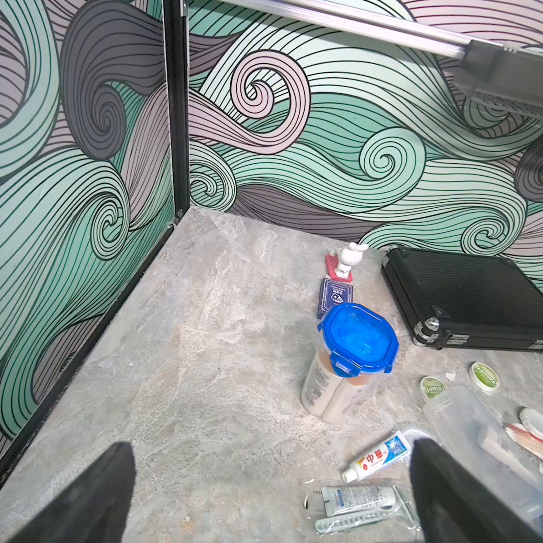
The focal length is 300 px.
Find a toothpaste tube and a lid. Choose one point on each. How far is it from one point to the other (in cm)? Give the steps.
Toothpaste tube: pixel (393, 449), depth ≈ 39.3 cm
Lid: pixel (360, 338), depth ≈ 33.9 cm
Difference in the image plane ≈ 15.6 cm
Depth difference = 39.3 − 33.9 = 5.4 cm
Total distance = √(difference in the image plane² + depth difference²) = √(15.6² + 5.4²) = 16.5 cm
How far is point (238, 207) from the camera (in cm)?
74.5
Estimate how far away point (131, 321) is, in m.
0.479
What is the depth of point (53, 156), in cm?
35.1
